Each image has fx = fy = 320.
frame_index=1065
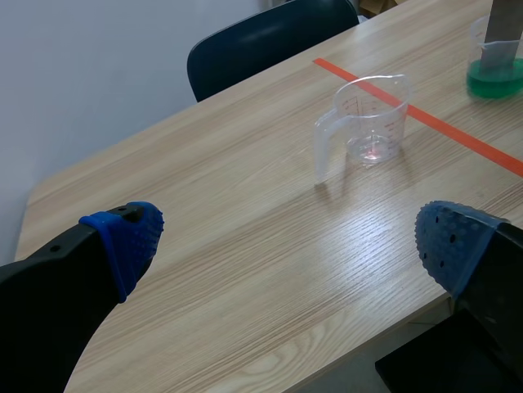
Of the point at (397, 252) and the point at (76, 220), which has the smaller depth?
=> The point at (397, 252)
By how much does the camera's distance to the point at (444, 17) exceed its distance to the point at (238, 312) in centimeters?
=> 31.5 centimeters
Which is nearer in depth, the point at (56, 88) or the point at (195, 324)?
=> The point at (195, 324)
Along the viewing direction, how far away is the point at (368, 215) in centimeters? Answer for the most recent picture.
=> 37.4 centimeters
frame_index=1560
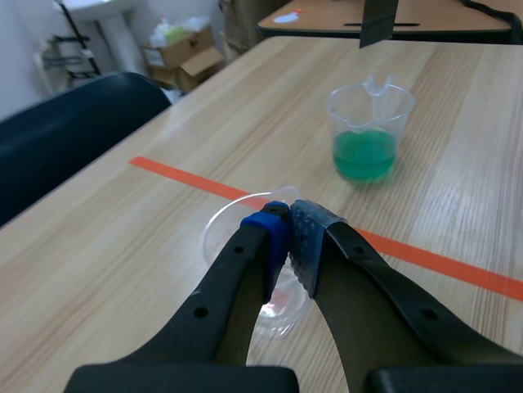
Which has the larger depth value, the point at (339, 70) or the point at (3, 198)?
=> The point at (339, 70)
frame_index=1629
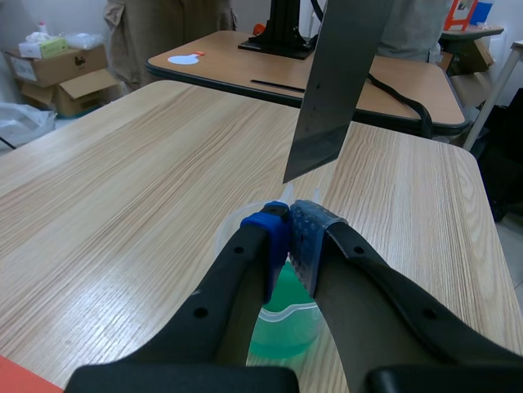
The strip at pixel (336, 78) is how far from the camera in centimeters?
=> 19.3 centimeters
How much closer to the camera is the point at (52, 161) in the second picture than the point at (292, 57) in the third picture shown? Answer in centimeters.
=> 29.3 centimeters
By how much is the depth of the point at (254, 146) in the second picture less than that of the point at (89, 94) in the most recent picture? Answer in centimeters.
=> 162.2 centimeters
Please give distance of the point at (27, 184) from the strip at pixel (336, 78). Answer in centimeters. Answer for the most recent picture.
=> 36.4 centimeters
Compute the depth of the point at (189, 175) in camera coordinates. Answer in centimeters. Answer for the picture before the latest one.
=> 44.8 centimeters
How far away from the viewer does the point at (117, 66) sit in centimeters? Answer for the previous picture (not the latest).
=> 236.9 centimeters
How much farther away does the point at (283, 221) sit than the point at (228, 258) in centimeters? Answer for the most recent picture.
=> 2.8 centimeters
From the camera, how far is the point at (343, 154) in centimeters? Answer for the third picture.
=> 46.7 centimeters
